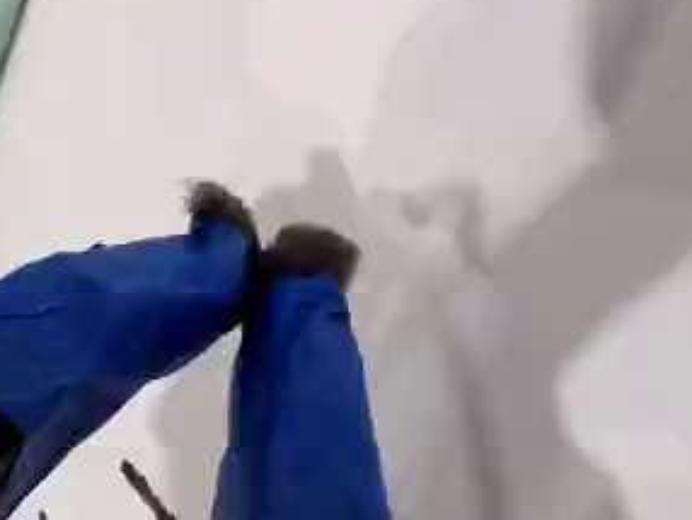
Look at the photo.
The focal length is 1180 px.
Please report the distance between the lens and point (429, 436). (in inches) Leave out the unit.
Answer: 7.4
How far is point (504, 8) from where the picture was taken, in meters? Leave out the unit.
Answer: 0.179
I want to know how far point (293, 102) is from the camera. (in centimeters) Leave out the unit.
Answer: 19.7
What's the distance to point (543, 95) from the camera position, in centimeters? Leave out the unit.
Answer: 17.8
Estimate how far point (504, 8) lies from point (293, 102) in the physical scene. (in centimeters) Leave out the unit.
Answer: 3.7
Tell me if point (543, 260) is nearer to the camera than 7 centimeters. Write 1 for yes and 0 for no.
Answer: 0
